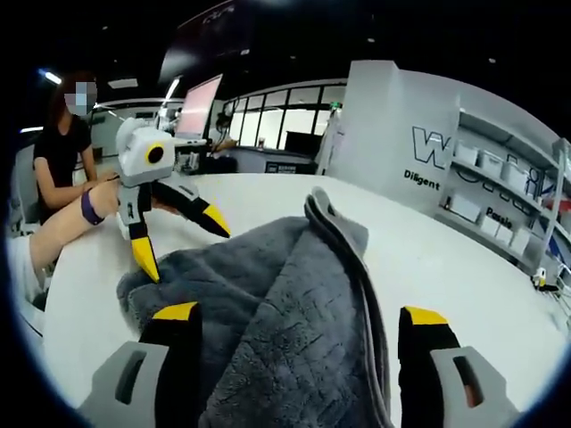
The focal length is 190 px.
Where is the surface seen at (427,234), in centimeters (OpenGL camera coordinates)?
(41.3, -3.6, -48.7)

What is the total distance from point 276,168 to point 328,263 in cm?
221.5

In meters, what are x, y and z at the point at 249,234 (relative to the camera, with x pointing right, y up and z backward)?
(-0.069, -0.016, -0.277)

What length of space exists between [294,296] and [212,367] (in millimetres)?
82

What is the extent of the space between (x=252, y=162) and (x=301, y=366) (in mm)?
2454

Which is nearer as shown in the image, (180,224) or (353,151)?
(180,224)

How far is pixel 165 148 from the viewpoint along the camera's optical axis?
169 millimetres

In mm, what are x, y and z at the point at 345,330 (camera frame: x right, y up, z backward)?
(39, -83, -126)

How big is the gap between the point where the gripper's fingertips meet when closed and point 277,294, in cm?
2.7

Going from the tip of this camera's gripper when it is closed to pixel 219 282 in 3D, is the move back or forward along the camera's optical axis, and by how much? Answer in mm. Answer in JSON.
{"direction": "forward", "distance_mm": 38}

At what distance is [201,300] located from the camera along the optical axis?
5.55 inches

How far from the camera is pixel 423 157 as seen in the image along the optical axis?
1935 millimetres

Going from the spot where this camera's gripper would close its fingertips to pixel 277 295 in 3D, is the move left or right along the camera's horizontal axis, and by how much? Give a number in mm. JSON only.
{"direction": "left", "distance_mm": 25}

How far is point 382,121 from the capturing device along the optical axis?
83.49 inches

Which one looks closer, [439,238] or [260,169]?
[439,238]

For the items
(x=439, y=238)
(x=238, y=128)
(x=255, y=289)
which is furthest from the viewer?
(x=238, y=128)

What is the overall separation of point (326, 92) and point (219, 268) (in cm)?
412.6

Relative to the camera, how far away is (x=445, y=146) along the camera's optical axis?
5.504 feet

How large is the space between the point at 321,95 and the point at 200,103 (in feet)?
12.02

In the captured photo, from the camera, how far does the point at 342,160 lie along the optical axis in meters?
2.57

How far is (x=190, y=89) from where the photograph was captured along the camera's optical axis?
59.7cm

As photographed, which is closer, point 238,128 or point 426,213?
point 426,213

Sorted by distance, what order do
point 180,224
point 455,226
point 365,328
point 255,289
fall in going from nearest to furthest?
point 365,328
point 255,289
point 180,224
point 455,226

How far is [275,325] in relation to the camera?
11.0 centimetres

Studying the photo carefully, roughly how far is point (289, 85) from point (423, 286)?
491.1cm

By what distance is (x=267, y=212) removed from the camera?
0.40 m

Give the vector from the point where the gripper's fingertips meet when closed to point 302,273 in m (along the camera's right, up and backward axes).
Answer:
(-0.005, 0.011, -0.036)
